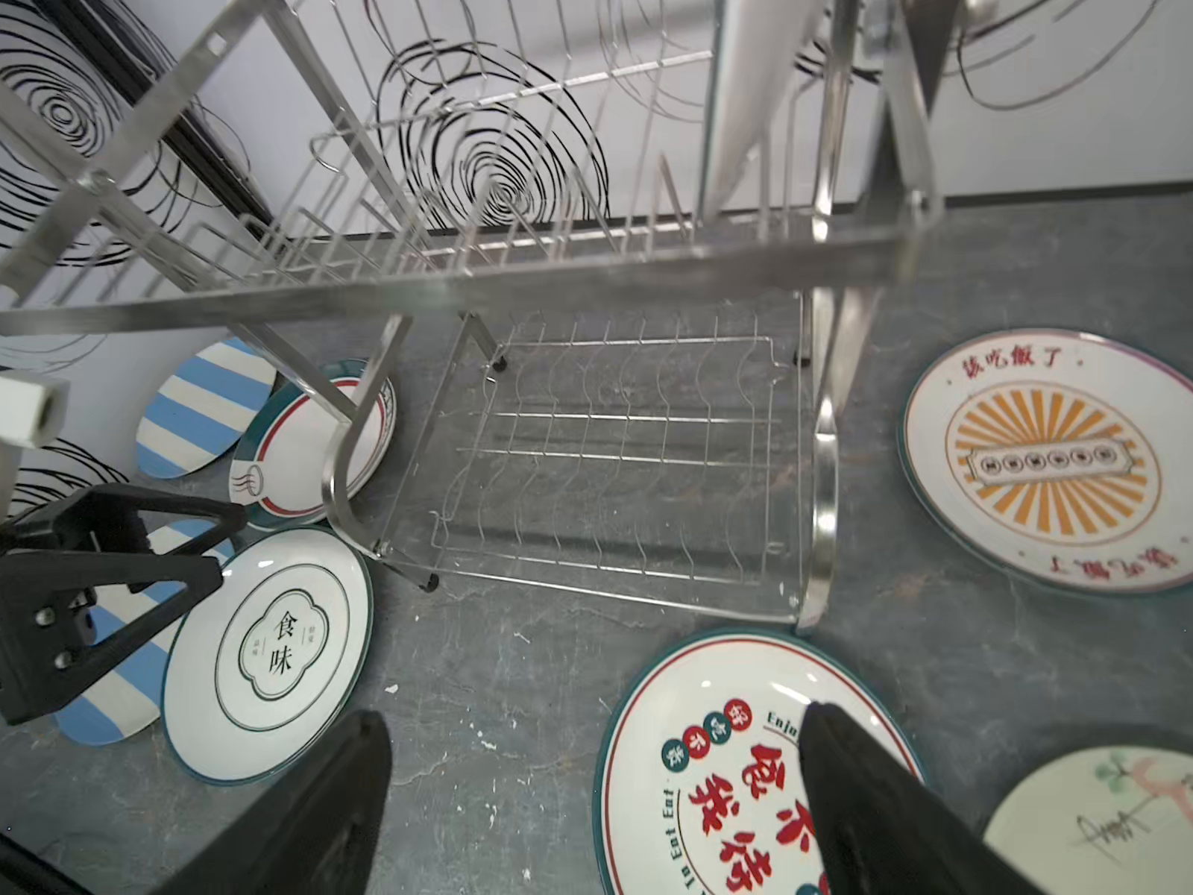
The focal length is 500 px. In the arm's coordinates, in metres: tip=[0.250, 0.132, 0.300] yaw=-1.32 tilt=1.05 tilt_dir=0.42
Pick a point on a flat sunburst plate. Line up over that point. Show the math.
Flat sunburst plate: at (1079, 461)
Spot straight below the gripper: (712, 762)
Gap right in the picture ≈ 0.280 m
Gap up in the picture ≈ 0.168 m
Picture right, in the arm's axes = (cos(yaw), sin(yaw)) = (cos(-1.32), sin(-1.32)) = (0.248, -0.969)
Picture up, in the arm's axes = (-sin(yaw), cos(yaw)) = (0.969, 0.248)
Move = gap right × picture right + gap up × picture up = 0.280 × (0.248, -0.969) + 0.168 × (0.969, 0.248) = (0.232, -0.230) m
Target = tip + move = (0.250, 0.132) + (0.232, -0.230) = (0.482, -0.098) m
Distance to move = √(0.232² + (-0.230)²) = 0.327 m
Lined up already (within 0.02 m)? 0.327 ≥ 0.02, so no
